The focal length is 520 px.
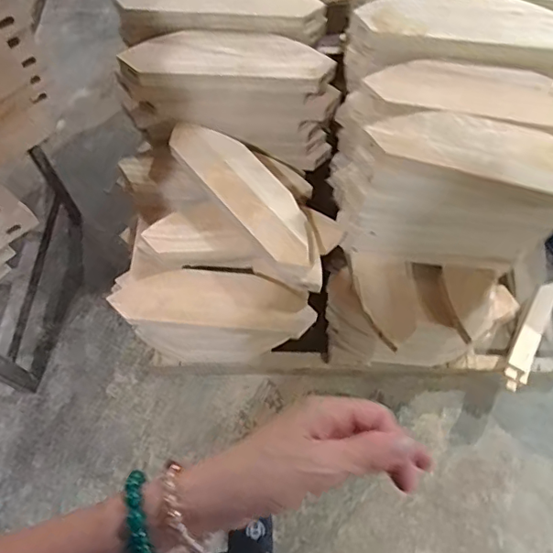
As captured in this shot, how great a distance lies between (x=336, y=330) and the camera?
1148mm

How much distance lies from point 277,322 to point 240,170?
10.08 inches

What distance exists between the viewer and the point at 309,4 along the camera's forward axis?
2.719 feet

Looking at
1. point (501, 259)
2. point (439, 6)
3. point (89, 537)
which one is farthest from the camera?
point (501, 259)

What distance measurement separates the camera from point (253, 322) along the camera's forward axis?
32.13 inches

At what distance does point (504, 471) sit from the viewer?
116.2 centimetres

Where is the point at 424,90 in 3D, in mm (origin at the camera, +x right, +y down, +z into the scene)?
(205, -258, 715)

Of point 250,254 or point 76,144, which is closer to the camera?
point 250,254

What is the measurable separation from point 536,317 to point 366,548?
2.058ft

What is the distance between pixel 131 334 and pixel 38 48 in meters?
0.730

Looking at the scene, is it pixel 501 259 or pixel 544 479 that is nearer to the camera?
pixel 501 259

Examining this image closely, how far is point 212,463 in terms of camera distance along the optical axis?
0.921ft

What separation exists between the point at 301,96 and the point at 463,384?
0.793 meters

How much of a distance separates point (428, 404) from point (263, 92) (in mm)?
796

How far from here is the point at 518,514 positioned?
1.125 metres

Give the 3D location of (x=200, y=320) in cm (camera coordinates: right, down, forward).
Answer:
(-11.9, 7.0, 81.2)

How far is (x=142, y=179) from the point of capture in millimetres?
914

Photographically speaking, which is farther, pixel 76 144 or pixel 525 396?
pixel 76 144

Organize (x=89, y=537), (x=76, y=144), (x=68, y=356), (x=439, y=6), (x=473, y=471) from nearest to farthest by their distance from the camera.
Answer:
(x=89, y=537) < (x=439, y=6) < (x=473, y=471) < (x=68, y=356) < (x=76, y=144)

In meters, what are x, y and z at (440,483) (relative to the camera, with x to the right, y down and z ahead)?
(0.354, 0.447, 1.112)

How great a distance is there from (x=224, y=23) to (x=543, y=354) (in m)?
1.029

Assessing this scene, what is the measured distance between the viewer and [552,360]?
3.922 ft

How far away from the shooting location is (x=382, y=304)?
0.875m
